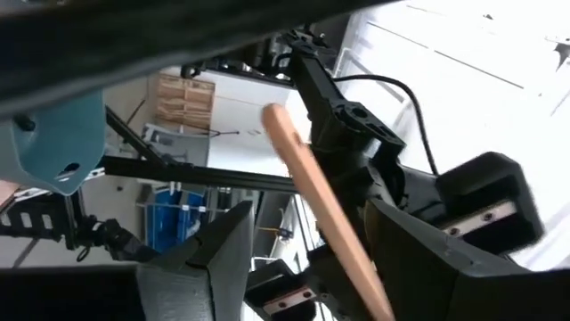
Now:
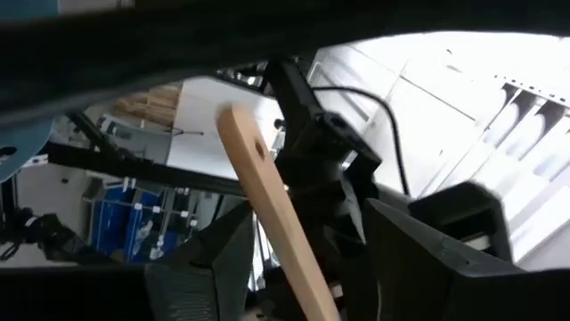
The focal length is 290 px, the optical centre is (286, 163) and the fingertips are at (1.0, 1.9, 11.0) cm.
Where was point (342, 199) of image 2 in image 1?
[370, 183]
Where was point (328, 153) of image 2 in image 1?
[353, 142]
